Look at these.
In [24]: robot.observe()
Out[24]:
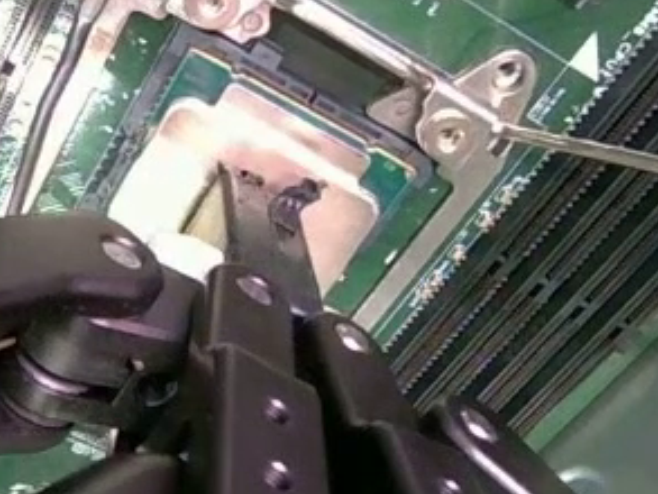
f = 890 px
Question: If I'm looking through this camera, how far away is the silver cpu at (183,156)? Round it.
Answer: around 0.15 meters

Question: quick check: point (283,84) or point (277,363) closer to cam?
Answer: point (277,363)

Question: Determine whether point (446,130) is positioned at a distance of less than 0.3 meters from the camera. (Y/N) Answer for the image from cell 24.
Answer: Y

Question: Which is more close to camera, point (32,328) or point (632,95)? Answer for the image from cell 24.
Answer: point (32,328)

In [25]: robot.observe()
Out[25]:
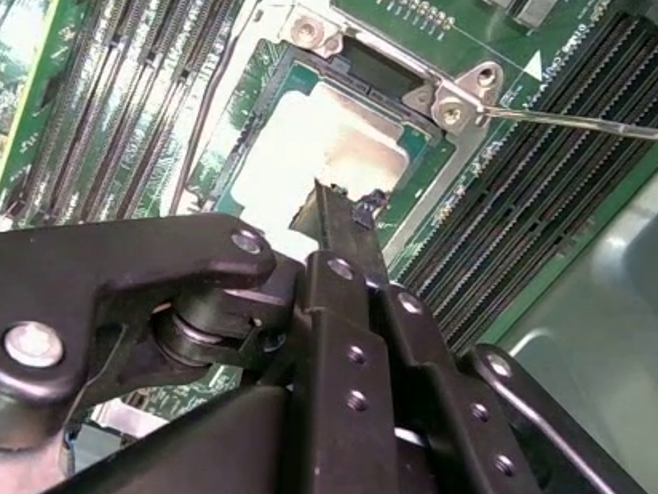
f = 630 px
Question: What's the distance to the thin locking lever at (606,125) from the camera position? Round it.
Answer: around 0.14 meters

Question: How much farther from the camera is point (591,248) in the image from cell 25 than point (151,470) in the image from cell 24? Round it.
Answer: 0.13 meters

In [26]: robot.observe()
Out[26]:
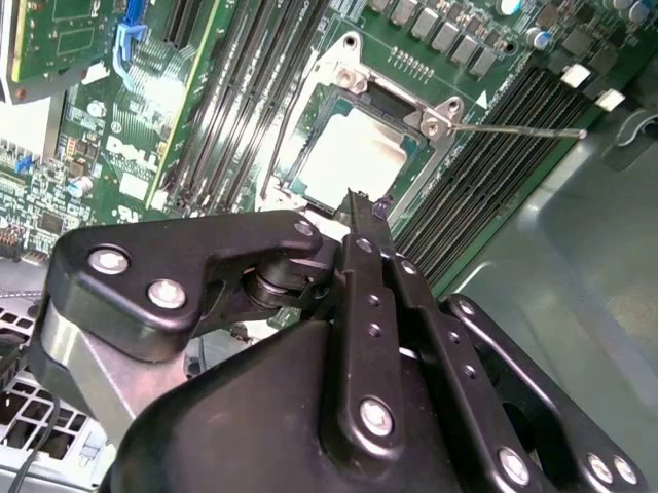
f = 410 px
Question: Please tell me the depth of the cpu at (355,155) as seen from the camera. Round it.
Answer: around 0.19 meters

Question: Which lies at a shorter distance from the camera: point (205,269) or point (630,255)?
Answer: point (205,269)

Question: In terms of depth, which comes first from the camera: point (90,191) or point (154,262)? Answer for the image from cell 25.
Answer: point (154,262)

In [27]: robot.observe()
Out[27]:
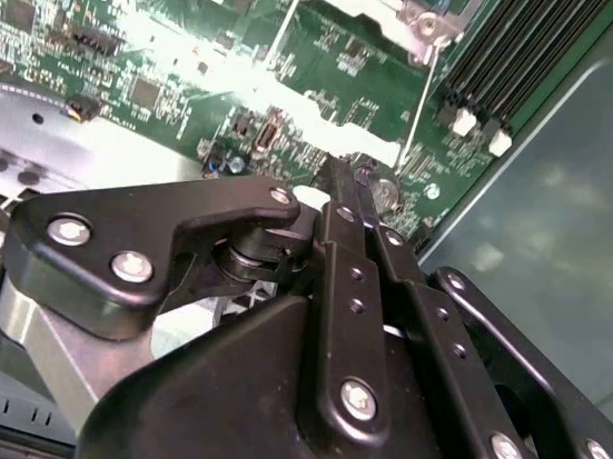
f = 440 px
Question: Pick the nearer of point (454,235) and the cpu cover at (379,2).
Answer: the cpu cover at (379,2)

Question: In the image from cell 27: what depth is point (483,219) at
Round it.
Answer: around 0.21 meters

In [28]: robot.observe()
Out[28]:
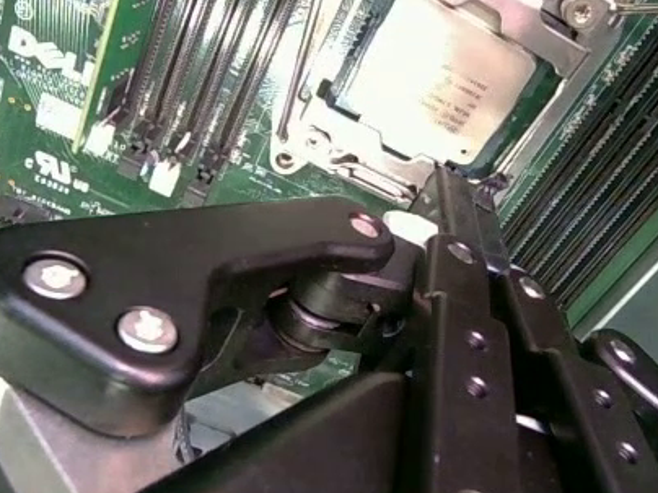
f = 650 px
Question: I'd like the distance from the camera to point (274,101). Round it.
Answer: around 0.19 meters

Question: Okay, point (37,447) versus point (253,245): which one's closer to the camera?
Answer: point (37,447)

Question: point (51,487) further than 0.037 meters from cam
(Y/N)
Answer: Y

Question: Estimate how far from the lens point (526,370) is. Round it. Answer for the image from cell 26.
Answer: around 0.10 meters

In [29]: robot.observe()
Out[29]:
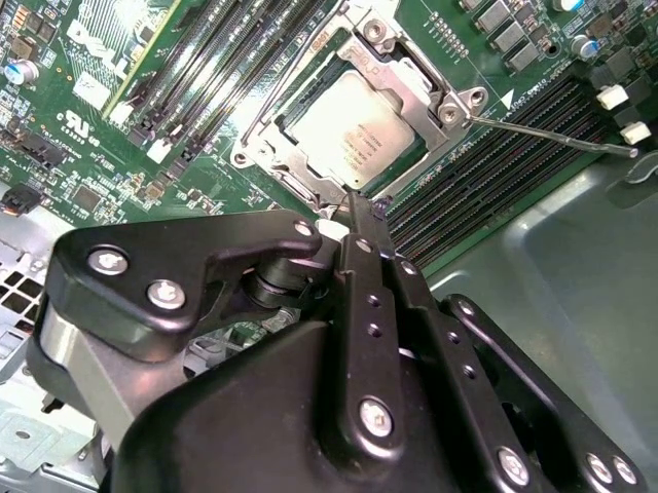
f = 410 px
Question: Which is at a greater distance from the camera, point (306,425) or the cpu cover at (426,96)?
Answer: the cpu cover at (426,96)

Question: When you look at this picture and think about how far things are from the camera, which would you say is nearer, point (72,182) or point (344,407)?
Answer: point (344,407)

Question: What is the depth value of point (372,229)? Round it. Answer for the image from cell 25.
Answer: around 0.15 meters

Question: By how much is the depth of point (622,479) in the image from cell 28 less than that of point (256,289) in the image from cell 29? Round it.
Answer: 0.04 meters

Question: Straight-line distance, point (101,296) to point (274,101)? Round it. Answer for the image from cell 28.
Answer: around 0.13 meters

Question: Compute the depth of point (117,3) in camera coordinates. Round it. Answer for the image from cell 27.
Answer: around 0.18 meters

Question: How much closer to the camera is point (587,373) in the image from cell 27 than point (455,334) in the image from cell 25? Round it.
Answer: 0.09 meters

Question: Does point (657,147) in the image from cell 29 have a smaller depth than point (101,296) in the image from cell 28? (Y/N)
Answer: N

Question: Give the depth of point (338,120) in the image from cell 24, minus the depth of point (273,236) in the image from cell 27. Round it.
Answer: 0.05 meters

